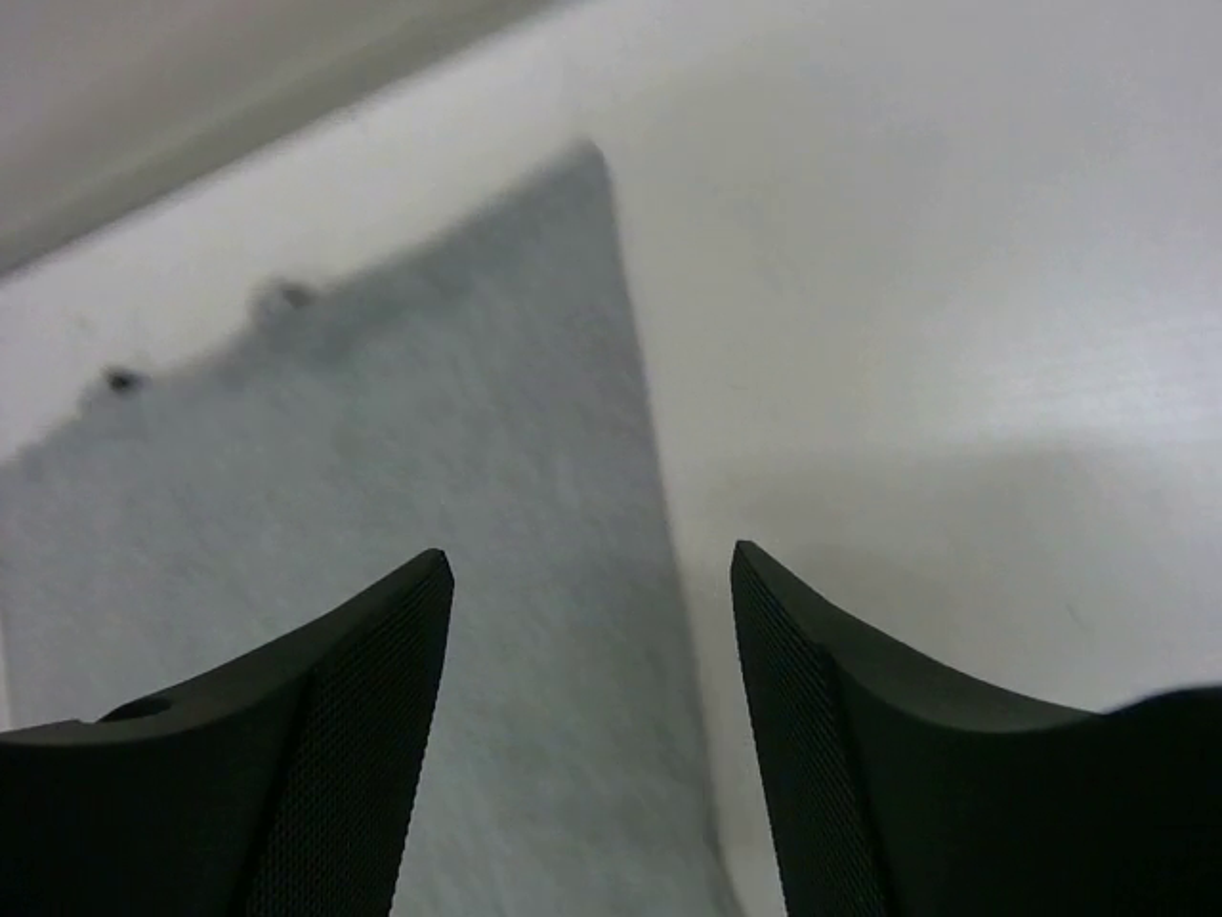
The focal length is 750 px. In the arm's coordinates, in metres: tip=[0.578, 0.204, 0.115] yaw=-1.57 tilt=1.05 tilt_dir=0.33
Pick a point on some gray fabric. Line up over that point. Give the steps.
Gray fabric: at (451, 402)
Going straight down, the gripper lands at: (740, 552)
Gap right in the picture ≈ -0.108 m
Gap up in the picture ≈ 0.055 m
Picture right, in the arm's axes = (cos(yaw), sin(yaw)) = (cos(-1.57), sin(-1.57)) = (0.001, -1.000)
Picture up, in the arm's axes = (-sin(yaw), cos(yaw)) = (1.000, 0.001)
Move = gap right · picture right + gap up · picture up = -0.108 · (0.001, -1.000) + 0.055 · (1.000, 0.001) = (0.055, 0.108) m
Goal = tip + move = (0.578, 0.204) + (0.055, 0.108) = (0.633, 0.312) m
Length of the move = √(0.055² + 0.108²) = 0.121 m
Lined up before moving (within 0.02 m)? 0.121 ≥ 0.02, so no
